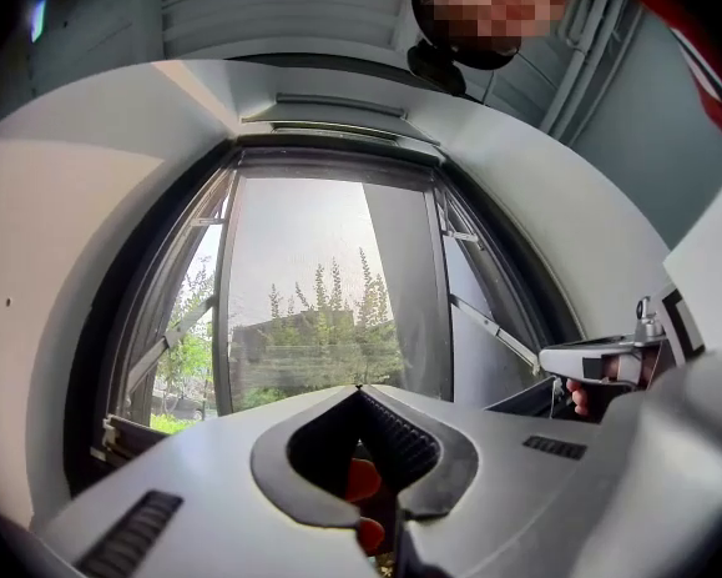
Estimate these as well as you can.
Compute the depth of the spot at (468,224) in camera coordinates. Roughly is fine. 48 centimetres
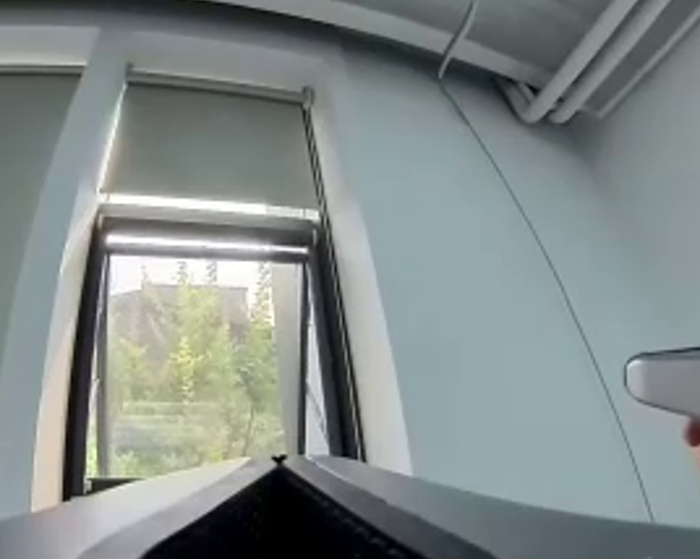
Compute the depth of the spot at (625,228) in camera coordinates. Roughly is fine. 183 centimetres
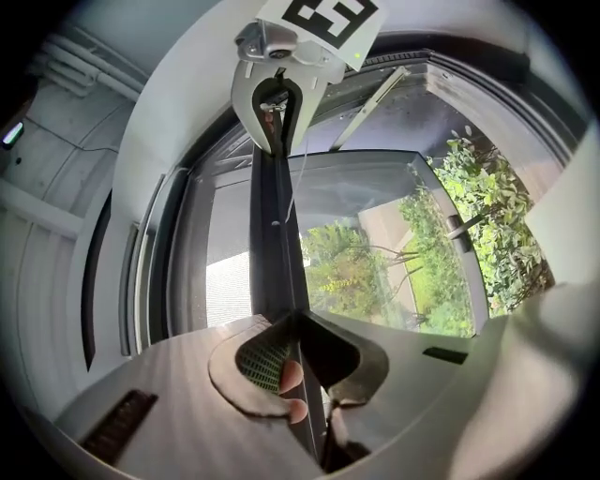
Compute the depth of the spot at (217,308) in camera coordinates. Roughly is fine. 30 centimetres
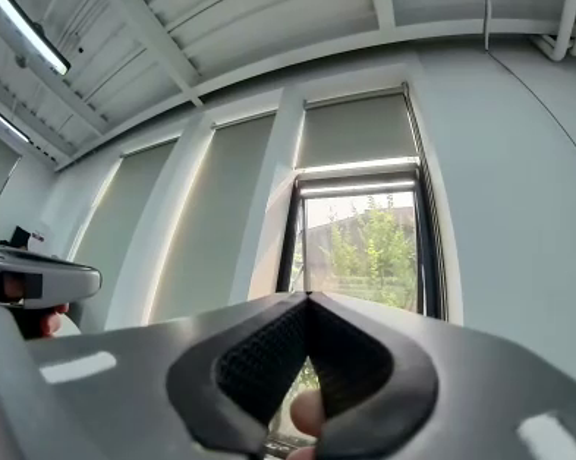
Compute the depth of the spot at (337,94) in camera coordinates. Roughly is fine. 136 centimetres
